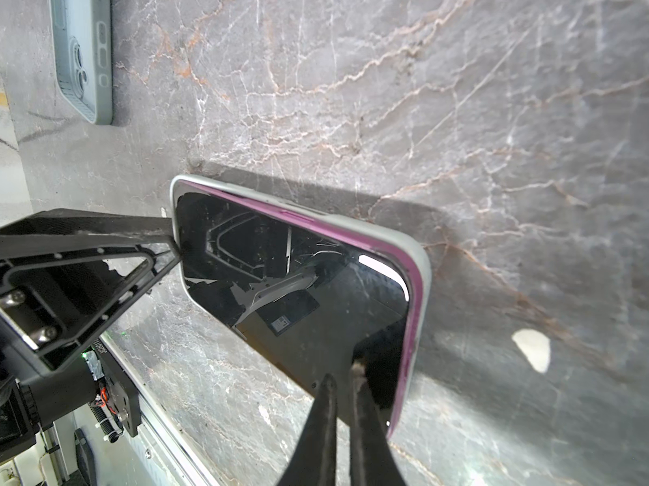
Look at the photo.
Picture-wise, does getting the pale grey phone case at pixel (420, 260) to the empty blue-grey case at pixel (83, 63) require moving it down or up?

up

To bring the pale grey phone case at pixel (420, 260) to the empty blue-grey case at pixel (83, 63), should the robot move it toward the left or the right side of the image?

left

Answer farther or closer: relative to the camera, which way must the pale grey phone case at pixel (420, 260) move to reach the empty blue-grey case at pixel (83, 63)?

farther

